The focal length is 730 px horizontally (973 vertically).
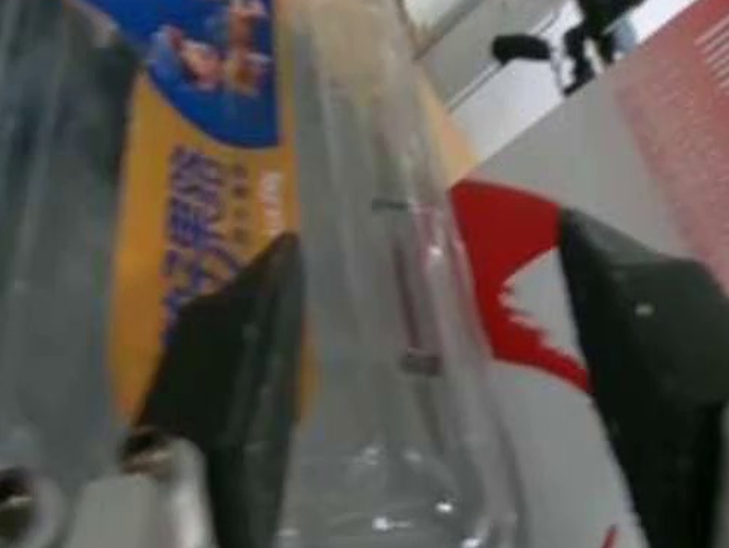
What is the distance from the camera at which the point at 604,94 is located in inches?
15.58

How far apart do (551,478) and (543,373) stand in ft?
0.135

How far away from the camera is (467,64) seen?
3137mm

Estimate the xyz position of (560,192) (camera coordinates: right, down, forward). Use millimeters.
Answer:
(108, -34, 398)

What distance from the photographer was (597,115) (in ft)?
1.299

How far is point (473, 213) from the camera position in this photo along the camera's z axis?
1.377ft

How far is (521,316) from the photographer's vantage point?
1.297ft

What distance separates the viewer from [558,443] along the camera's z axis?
0.380 m

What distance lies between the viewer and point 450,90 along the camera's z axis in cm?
315.3

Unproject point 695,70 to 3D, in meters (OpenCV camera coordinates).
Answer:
(0.173, -0.080, 0.370)

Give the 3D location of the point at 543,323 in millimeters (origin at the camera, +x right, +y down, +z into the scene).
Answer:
(97, 20, 389)

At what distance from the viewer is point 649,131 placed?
378 millimetres

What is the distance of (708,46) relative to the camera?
1.212 ft
